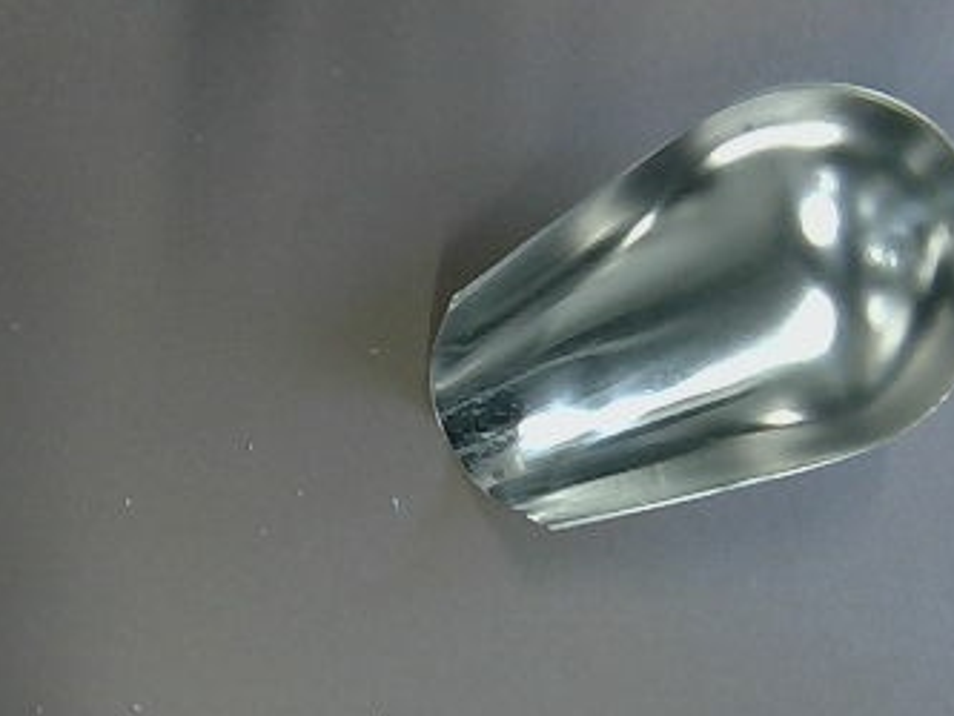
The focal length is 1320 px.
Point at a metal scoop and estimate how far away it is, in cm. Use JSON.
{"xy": [720, 307], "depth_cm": 35.3}
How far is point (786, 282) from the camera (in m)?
0.35
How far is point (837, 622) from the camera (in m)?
0.39
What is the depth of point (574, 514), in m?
0.38
